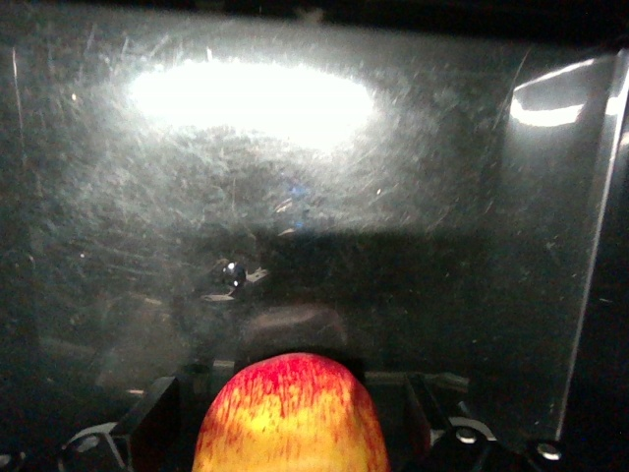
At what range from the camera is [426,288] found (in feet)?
0.53

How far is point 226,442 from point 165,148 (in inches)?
4.19

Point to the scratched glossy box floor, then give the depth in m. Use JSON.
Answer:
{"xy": [295, 197], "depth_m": 0.152}

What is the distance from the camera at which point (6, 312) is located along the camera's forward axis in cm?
15.7

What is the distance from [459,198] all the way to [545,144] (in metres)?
0.04

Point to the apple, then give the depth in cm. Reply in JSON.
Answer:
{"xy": [291, 417], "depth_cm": 11.3}

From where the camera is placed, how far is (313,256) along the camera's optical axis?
156mm

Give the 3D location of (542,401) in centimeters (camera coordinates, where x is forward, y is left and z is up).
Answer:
(17.0, -10.1, -7.3)

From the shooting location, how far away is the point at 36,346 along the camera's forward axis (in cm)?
15.9

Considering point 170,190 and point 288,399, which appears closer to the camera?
point 288,399

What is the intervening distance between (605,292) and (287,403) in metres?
0.14

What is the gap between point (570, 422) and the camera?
0.553 ft

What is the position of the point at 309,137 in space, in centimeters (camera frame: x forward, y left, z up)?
(14.8, 0.3, 4.0)

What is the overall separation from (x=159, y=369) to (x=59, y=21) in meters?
0.14

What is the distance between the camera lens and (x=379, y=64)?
0.14 metres

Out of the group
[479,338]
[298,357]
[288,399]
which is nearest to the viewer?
[288,399]

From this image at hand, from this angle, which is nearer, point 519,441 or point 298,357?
point 298,357

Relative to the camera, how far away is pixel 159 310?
158mm

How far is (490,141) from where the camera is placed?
0.15 meters
